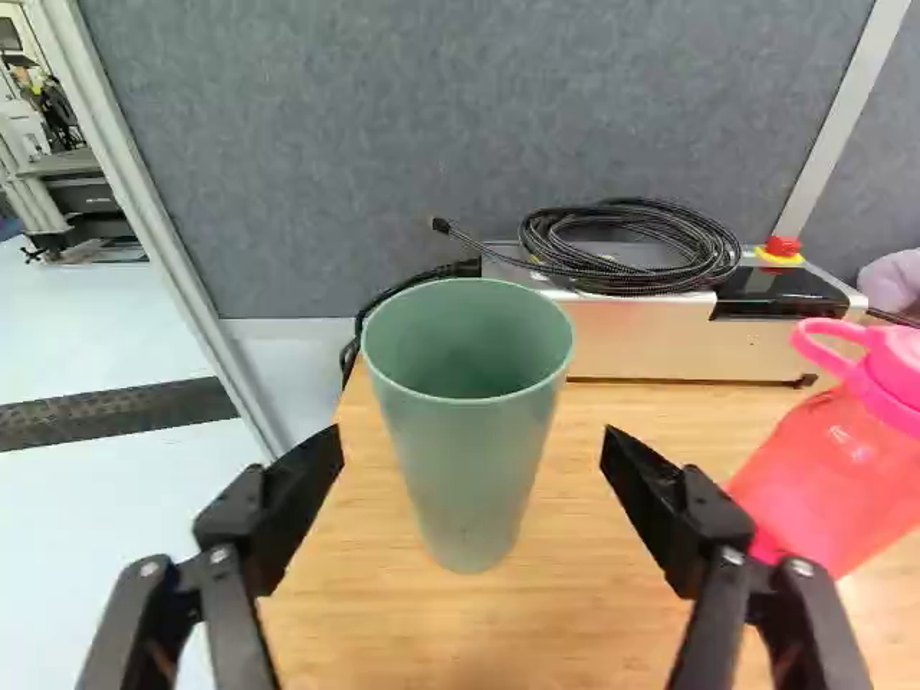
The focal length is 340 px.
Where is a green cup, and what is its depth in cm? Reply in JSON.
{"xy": [467, 433], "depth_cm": 11.9}
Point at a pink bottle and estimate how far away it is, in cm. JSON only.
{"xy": [848, 466], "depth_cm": 13.9}
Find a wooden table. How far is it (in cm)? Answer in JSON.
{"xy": [554, 611], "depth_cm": 20.2}
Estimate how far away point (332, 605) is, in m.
0.20
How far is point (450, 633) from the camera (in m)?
0.19
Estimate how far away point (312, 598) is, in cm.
20.6
